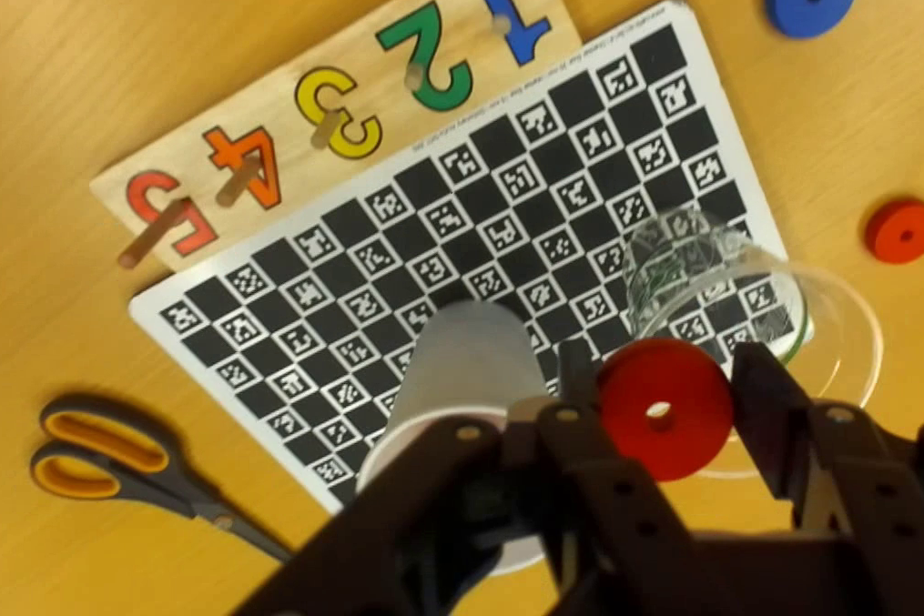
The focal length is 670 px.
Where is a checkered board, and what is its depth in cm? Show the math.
Pixel: (490, 217)
Edges: (225, 409), (735, 123)
Span in pixels = √((735 − 225)² + (409 − 123)²) = 585 px
Real span ≈ 29.8 cm
Distance from the camera = focal length × real span / span in pixels = 670 × 29.8 / 585 = 34.1 cm
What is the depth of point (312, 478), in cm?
38.5
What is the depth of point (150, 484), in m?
0.38
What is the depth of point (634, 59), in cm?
29.0
